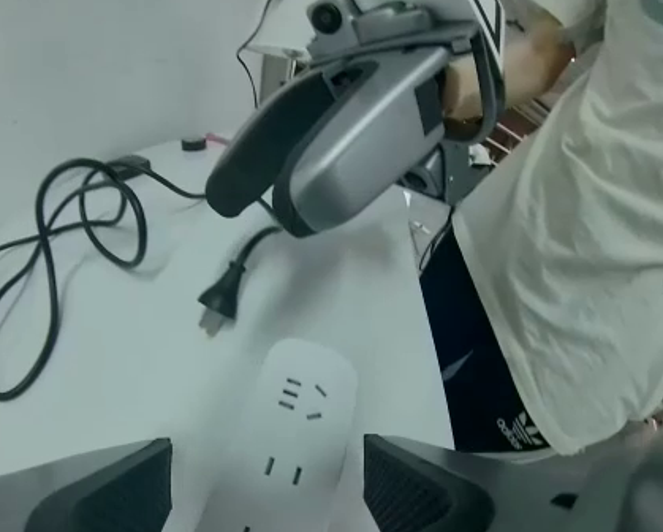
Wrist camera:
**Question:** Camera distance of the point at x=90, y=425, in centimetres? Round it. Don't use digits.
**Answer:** Seven centimetres

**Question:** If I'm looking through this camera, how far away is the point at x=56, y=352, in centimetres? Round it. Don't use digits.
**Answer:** Eight centimetres

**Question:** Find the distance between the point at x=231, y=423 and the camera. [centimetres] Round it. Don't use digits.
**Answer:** Ten centimetres

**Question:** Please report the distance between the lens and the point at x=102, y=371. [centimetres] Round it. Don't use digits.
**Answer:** Nine centimetres

